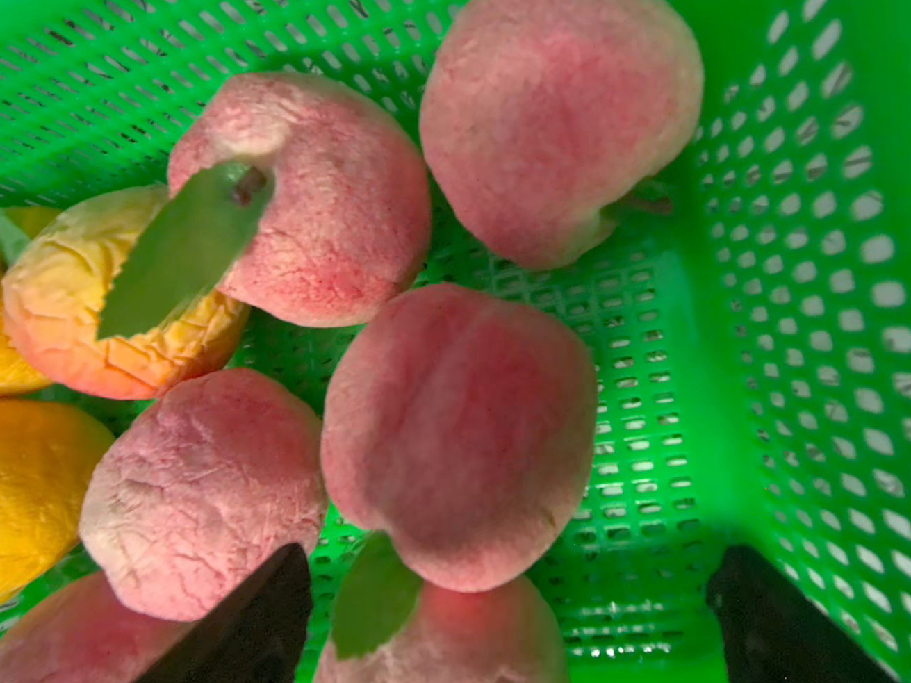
The planar move that aligns the end effector with the peach near (468, 475) is 0.011 m left and 0.015 m up.
From the end effector fingertips to the basket near (876, 400) it is 0.081 m.
The distance between the camera and the peach near (468, 475) comes out to 0.097 m.
